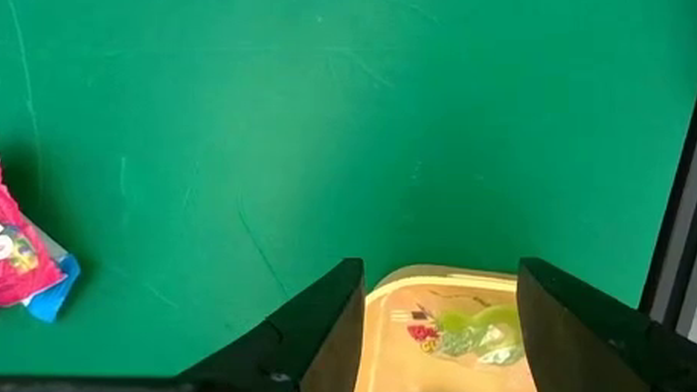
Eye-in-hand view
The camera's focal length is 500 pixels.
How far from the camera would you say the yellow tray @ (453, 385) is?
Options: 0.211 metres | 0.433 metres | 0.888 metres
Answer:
0.211 metres
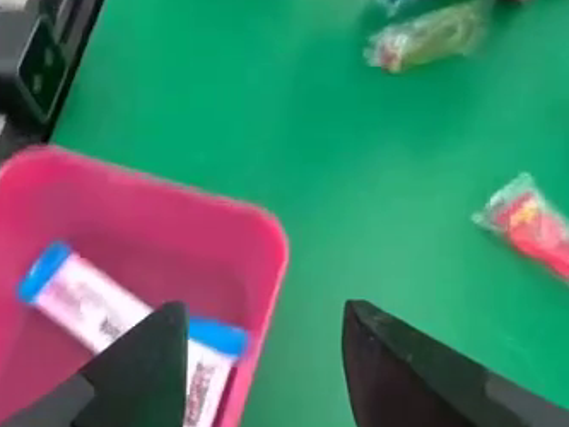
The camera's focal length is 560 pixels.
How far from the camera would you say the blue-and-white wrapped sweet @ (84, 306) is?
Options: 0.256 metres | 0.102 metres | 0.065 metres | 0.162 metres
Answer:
0.256 metres
